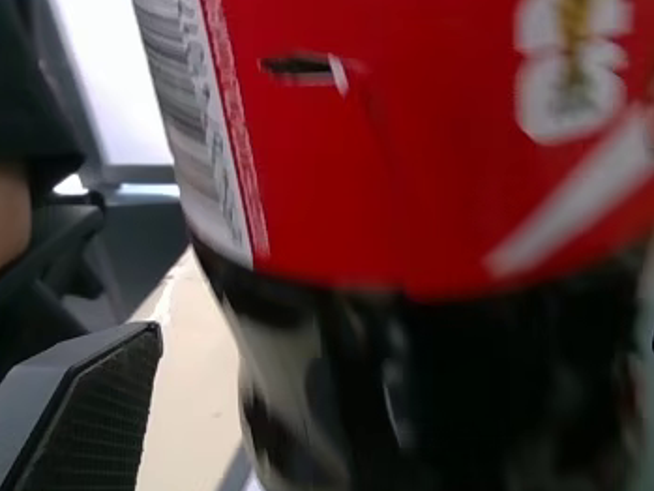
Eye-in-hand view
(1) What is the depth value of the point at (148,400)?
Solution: around 3.7in
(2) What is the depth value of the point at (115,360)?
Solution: around 3.3in
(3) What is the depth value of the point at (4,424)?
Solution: around 2.7in
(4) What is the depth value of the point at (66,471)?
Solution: around 2.8in
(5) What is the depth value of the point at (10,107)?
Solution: around 18.1in
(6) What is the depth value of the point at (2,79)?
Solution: around 18.0in
